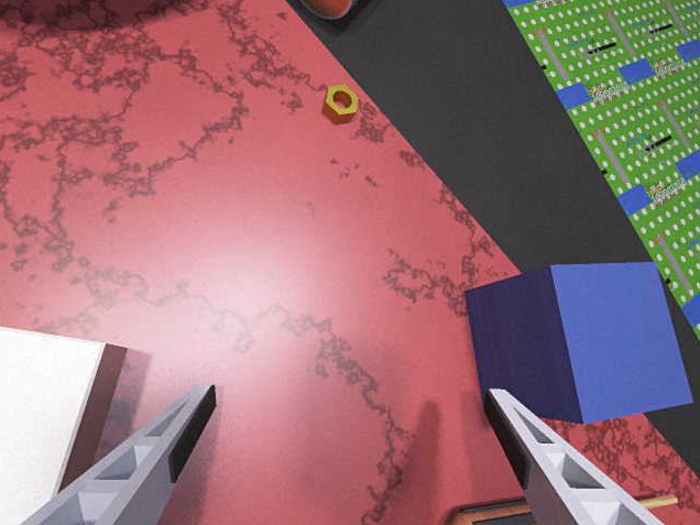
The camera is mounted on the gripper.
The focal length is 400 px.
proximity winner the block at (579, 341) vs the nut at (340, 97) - the block
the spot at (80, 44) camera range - 0.143 m
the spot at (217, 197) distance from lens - 0.146 m
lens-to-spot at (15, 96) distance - 0.133 m
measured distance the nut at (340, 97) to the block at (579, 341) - 0.128 m
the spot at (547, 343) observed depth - 0.127 m
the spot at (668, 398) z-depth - 0.128 m
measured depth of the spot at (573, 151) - 0.210 m
